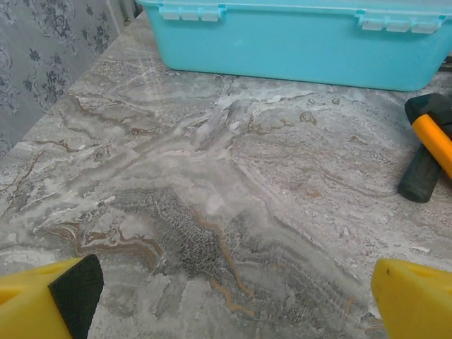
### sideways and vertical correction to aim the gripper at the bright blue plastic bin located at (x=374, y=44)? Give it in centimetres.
Slide 10.7 cm right and 6.8 cm up.

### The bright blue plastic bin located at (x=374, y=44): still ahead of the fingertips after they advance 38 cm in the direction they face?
no

